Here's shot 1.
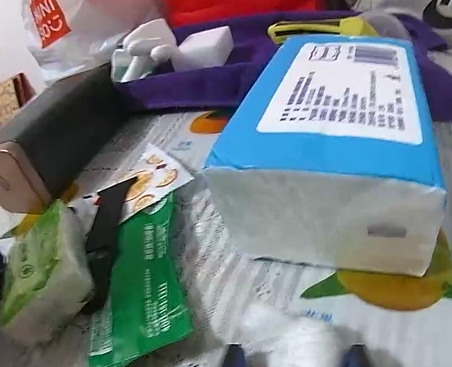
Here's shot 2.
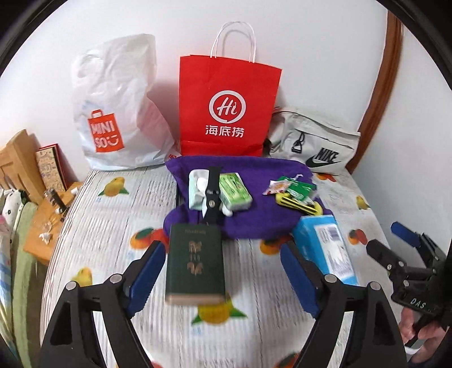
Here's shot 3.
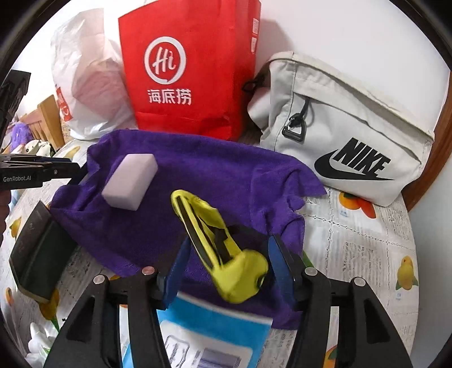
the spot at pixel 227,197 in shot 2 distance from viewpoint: 305 mm
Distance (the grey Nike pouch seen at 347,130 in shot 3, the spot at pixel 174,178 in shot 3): 253 mm
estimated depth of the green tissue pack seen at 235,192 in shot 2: 312 mm
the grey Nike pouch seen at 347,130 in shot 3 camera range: 180 mm
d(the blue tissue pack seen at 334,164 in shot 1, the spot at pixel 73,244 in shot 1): 127 mm
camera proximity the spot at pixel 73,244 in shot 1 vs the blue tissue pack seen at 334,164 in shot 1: the blue tissue pack seen at 334,164 in shot 1
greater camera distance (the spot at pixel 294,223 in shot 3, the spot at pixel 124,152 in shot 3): the spot at pixel 124,152 in shot 3
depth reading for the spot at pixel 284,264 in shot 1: 151 mm
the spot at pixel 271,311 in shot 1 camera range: 114 mm
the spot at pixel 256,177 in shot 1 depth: 124 mm
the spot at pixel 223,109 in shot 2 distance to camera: 369 mm
